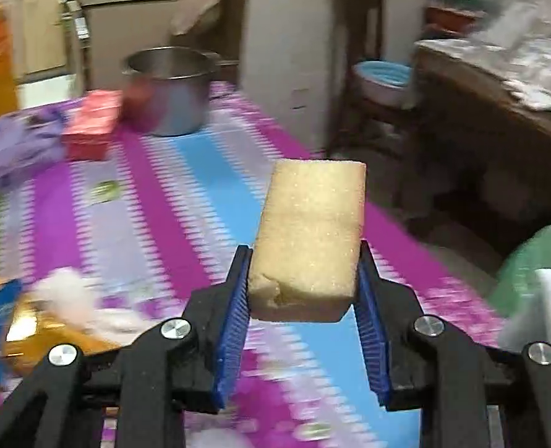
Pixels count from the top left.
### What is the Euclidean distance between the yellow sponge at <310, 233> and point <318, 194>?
about 1.4 cm

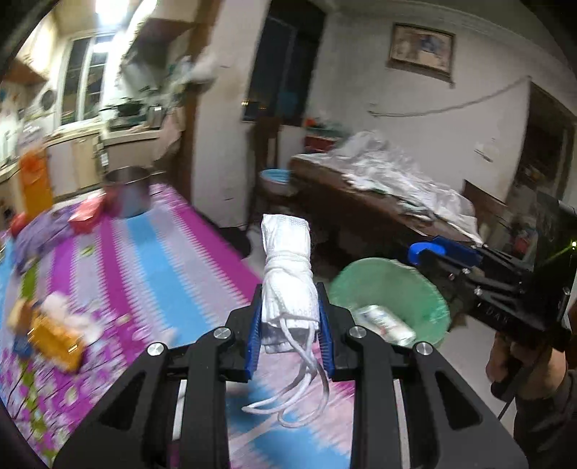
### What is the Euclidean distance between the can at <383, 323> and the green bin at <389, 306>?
about 5.9 cm

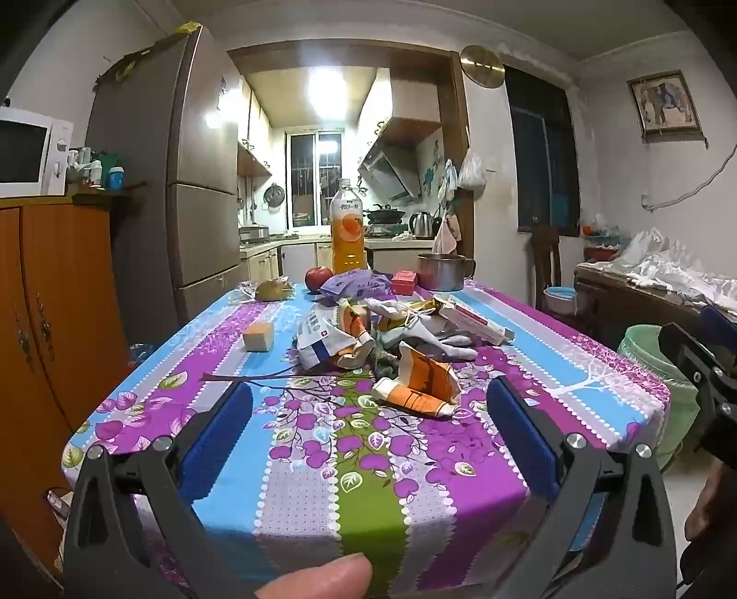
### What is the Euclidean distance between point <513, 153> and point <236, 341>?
about 192.4 cm

